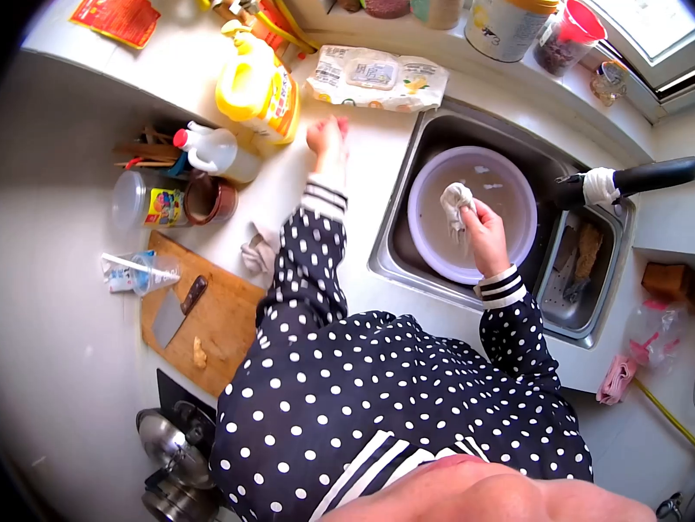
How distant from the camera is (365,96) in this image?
1.388ft

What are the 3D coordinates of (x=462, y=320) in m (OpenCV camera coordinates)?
(0.229, 0.118, 0.488)

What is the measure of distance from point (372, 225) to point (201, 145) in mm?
343

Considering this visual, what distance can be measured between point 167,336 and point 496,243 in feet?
2.561

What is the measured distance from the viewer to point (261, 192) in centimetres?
52.8

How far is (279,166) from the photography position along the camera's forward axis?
52.7cm

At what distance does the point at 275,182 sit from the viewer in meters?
0.526

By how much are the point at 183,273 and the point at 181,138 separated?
0.354 metres

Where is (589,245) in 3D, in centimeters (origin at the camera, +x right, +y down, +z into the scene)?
(63.0, -4.6, 48.3)

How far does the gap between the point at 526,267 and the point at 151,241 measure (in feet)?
3.185

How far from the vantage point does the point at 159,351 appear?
2.015 feet

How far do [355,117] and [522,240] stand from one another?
494 mm

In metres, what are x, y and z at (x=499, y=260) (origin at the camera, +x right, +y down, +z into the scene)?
(0.211, -0.002, 0.328)

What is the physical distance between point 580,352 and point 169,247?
1049 mm

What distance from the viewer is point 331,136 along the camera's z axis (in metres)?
0.398

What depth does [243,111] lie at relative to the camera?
0.329m

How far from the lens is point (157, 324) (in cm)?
59.0

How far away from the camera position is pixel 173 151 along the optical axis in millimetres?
449
